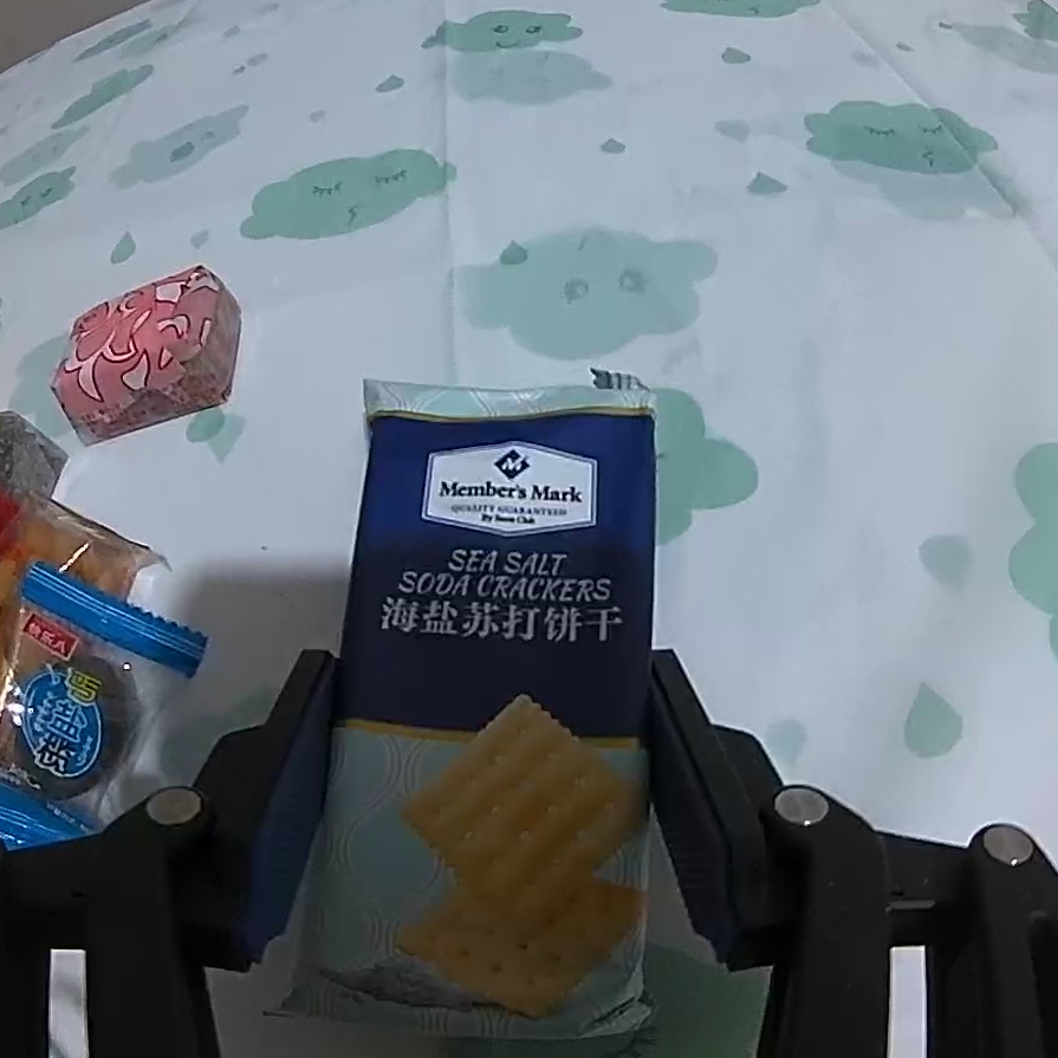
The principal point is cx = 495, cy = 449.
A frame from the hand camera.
position of the cracker packet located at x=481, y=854 wrt camera, x right, y down, z forward, units millimetres?
(0, 52, 90)

